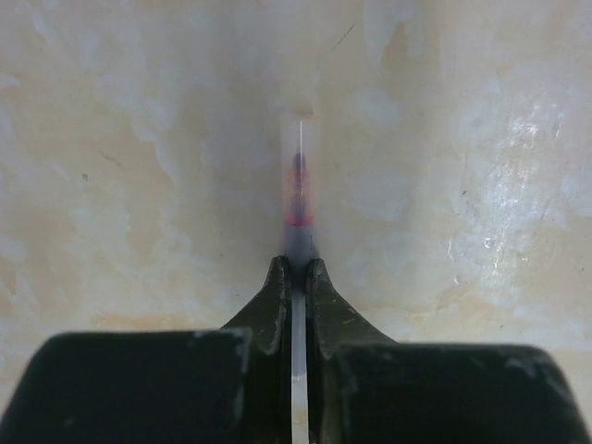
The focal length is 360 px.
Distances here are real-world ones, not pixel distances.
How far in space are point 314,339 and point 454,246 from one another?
8.8cm

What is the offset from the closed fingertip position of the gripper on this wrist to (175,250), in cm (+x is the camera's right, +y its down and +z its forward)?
(-5.5, -0.7, 0.5)

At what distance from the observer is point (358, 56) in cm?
11.6

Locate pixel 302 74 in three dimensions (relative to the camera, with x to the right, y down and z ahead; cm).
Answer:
(0.0, -4.9, 12.0)

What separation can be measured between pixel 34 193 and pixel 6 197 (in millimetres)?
14

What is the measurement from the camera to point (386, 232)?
0.140 m

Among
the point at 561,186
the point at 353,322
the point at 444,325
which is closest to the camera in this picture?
the point at 353,322

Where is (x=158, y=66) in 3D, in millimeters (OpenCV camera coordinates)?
(-49, -54, 124)

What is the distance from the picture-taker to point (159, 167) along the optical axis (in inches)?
5.50

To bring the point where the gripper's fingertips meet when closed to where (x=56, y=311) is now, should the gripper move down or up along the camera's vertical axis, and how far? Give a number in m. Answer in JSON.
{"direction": "down", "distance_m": 0.025}

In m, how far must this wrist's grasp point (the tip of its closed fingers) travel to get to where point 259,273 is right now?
0.019

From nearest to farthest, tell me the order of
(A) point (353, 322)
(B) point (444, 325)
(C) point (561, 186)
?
(A) point (353, 322)
(C) point (561, 186)
(B) point (444, 325)

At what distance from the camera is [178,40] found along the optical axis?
0.120m

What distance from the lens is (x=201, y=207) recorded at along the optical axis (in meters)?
0.145

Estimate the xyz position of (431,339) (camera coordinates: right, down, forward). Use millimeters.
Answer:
(57, 51, 158)

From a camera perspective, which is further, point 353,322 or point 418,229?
point 418,229

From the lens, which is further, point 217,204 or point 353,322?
point 217,204

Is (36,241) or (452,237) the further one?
(36,241)

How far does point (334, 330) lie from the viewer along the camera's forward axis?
0.079m

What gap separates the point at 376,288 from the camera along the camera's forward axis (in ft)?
0.494

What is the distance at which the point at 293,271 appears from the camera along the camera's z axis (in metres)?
0.127

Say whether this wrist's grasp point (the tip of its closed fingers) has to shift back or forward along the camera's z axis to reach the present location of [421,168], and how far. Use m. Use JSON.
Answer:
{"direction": "back", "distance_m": 0.021}

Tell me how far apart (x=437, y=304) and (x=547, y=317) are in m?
0.045

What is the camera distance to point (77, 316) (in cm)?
17.7

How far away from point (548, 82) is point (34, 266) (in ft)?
0.721

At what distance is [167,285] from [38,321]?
0.079 meters

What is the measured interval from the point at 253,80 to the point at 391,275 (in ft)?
0.298
